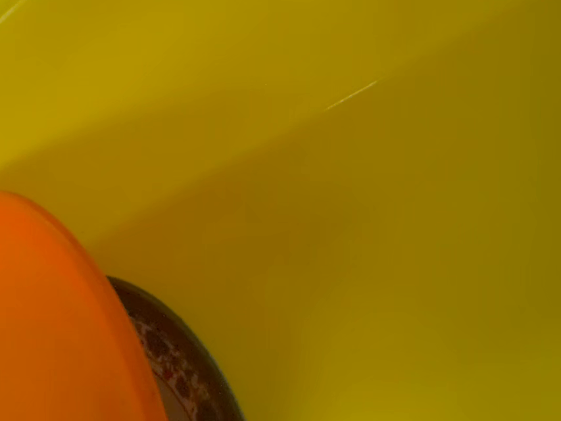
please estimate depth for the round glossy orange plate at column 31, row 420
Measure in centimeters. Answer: Depth: 11.5 cm.
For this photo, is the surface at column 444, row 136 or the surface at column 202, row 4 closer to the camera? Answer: The surface at column 202, row 4 is nearer.
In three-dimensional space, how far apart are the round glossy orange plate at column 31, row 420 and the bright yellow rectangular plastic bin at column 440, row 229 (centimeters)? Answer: My estimate is 13.4 cm.
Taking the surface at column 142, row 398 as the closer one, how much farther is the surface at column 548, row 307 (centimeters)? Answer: 6.1 cm.
